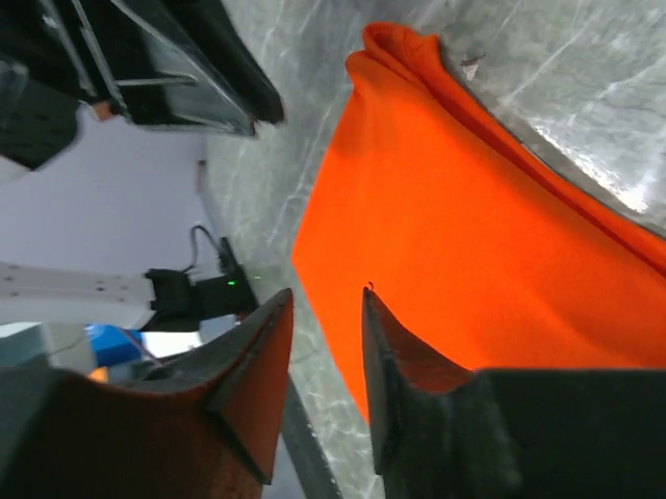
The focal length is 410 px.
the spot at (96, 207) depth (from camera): 76.1 cm
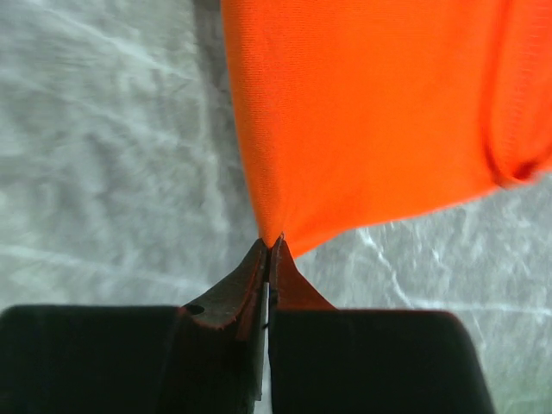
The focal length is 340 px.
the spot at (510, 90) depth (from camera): 19.6 cm
